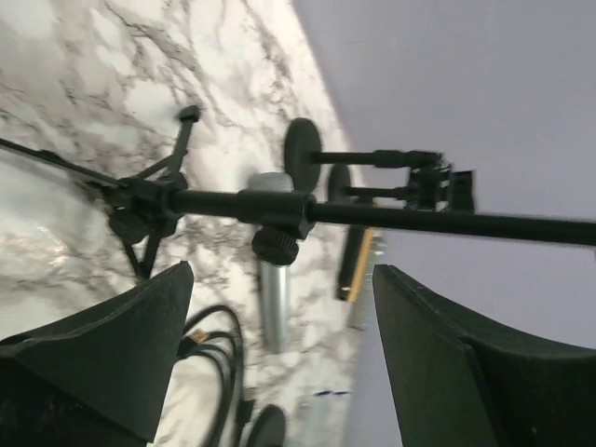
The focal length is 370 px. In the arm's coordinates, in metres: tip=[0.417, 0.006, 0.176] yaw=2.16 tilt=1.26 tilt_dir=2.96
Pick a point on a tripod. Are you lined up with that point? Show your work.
Tripod: at (145, 209)
Spot straight below the gripper: (46, 246)
Error right in the picture ≈ 0.019 m
Error up in the picture ≈ 0.022 m
Picture right, in the arm's axes = (cos(yaw), sin(yaw)) = (cos(2.16), sin(2.16)) = (-0.556, 0.831)
Picture up, in the arm's axes = (-sin(yaw), cos(yaw)) = (-0.831, -0.556)
Move = error right * picture right + error up * picture up = 0.019 * (-0.556, 0.831) + 0.022 * (-0.831, -0.556) = (-0.029, 0.004) m
Target = tip + move = (0.417, 0.006) + (-0.029, 0.004) = (0.388, 0.010) m
Distance to move = sqrt((-0.029)^2 + 0.004^2) = 0.029 m
Lined up (within 0.02 m)? 0.029 >= 0.02, so no
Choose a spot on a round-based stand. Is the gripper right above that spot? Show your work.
Round-based stand: at (303, 143)
Spot straight below the gripper: (46, 246)
Error right in the picture ≈ 0.330 m
Error up in the picture ≈ 0.089 m
Picture right, in the arm's axes = (cos(yaw), sin(yaw)) = (cos(2.16), sin(2.16)) = (-0.556, 0.831)
Picture up, in the arm's axes = (-sin(yaw), cos(yaw)) = (-0.831, -0.556)
Move = error right * picture right + error up * picture up = 0.330 * (-0.556, 0.831) + 0.089 * (-0.831, -0.556) = (-0.257, 0.225) m
Target = tip + move = (0.417, 0.006) + (-0.257, 0.225) = (0.160, 0.231) m
Distance to move = sqrt((-0.257)^2 + 0.225^2) = 0.342 m
Lined up (within 0.02 m)? 0.342 >= 0.02, so no
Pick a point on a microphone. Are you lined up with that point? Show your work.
Microphone: at (274, 277)
Spot straight below the gripper: (46, 246)
Error right in the picture ≈ 0.241 m
Error up in the picture ≈ -0.073 m
Picture right, in the arm's axes = (cos(yaw), sin(yaw)) = (cos(2.16), sin(2.16)) = (-0.556, 0.831)
Picture up, in the arm's axes = (-sin(yaw), cos(yaw)) = (-0.831, -0.556)
Move = error right * picture right + error up * picture up = 0.241 * (-0.556, 0.831) + (-0.073) * (-0.831, -0.556) = (-0.073, 0.241) m
Target = tip + move = (0.417, 0.006) + (-0.073, 0.241) = (0.344, 0.247) m
Distance to move = sqrt((-0.073)^2 + 0.241^2) = 0.252 m
Lined up (within 0.02 m)? 0.252 >= 0.02, so no
